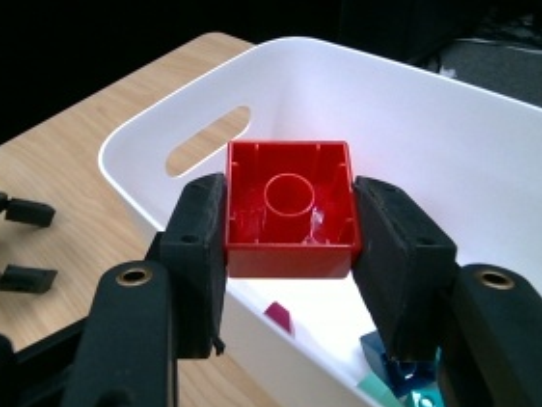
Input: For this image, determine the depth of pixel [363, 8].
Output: 1400 mm
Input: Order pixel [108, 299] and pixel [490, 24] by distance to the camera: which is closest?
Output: pixel [108, 299]
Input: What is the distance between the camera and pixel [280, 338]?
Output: 153 mm
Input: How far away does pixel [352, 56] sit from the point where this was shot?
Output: 285 mm
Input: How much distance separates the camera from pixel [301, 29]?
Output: 1467 mm
